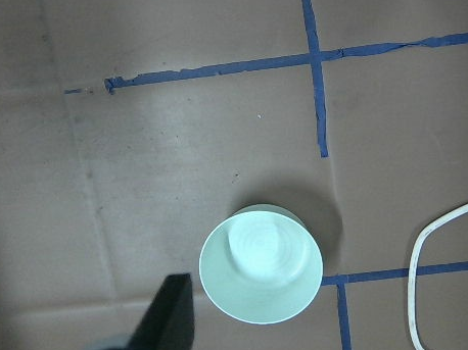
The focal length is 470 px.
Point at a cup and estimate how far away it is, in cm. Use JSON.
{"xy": [260, 258], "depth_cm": 49.6}
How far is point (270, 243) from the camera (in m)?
0.492
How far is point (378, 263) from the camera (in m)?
0.498
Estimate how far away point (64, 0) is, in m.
0.445
